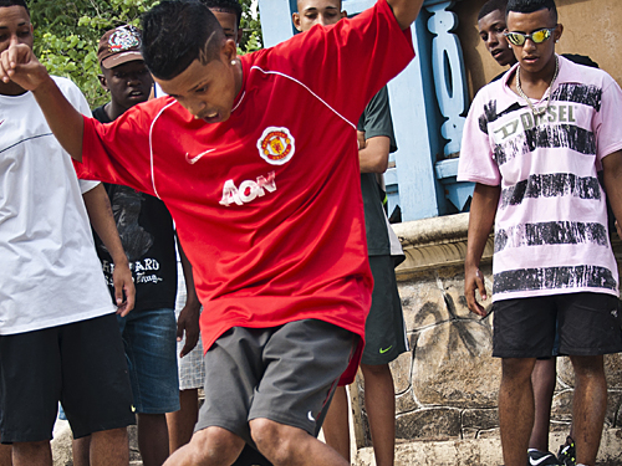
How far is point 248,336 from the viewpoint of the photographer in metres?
3.14

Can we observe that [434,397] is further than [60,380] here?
Yes

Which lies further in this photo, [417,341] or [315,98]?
[417,341]

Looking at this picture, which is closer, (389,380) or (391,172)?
(389,380)

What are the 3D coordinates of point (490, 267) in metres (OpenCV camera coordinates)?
(0.92, 0.18, 6.33)

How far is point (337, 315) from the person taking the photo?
3098 mm

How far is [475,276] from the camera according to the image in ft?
17.4

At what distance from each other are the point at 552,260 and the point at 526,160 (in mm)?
447

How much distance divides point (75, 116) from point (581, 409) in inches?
109

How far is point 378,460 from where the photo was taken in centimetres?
538

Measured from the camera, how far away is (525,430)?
16.5 feet

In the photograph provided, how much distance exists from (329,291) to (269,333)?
0.19 metres

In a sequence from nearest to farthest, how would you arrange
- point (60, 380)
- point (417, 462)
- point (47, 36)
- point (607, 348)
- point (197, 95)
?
1. point (197, 95)
2. point (60, 380)
3. point (607, 348)
4. point (417, 462)
5. point (47, 36)

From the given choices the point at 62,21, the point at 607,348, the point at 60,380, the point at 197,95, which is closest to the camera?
the point at 197,95

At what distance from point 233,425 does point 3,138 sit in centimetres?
172

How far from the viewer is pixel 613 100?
5309 mm

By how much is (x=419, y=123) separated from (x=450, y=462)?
1.86 m

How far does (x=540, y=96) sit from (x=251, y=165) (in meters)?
2.44

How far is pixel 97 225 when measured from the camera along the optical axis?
4.54m

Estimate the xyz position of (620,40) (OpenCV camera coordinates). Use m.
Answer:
(1.64, -1.02, 6.64)

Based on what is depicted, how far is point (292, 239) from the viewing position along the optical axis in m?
3.17

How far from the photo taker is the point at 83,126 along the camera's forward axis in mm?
3347

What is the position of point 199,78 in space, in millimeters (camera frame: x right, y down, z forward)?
(-273, -377, 3073)
